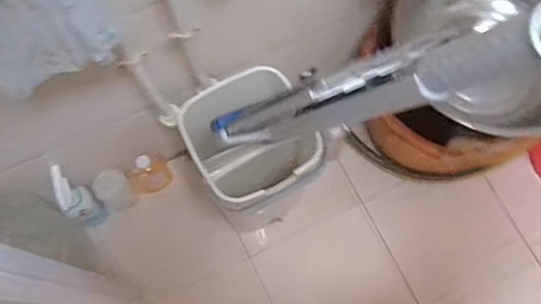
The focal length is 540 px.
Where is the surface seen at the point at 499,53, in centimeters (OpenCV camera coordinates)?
(47.0, -20.2, 110.5)

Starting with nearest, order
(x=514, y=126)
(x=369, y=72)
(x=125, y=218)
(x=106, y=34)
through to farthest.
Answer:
(x=369, y=72) < (x=106, y=34) < (x=514, y=126) < (x=125, y=218)

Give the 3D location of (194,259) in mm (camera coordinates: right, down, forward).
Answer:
(-180, 253, 1275)

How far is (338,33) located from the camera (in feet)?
3.495

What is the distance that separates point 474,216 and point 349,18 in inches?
26.06

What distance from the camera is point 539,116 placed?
101.3 centimetres

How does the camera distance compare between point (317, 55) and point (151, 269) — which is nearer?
point (317, 55)

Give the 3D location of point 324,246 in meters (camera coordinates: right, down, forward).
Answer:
(0.129, 0.224, 1.284)

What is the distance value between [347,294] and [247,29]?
0.647 m

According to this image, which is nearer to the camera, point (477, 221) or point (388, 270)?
point (388, 270)

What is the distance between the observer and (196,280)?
1272 mm

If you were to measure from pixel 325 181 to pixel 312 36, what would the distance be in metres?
0.381

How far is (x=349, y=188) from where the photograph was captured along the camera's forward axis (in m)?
1.301

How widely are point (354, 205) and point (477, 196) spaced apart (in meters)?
0.331

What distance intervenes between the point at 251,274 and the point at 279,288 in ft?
0.240

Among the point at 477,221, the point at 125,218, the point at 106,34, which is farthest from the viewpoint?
the point at 477,221

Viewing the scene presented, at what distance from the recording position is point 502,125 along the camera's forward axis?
101.8 centimetres

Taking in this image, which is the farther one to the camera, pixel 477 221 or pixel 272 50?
pixel 477 221

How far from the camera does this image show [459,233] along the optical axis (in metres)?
1.421

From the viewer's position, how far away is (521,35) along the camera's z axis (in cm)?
106.5

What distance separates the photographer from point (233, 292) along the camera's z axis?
1.268 m

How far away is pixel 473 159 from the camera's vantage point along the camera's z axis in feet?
3.475

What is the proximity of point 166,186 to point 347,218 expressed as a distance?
0.436 meters
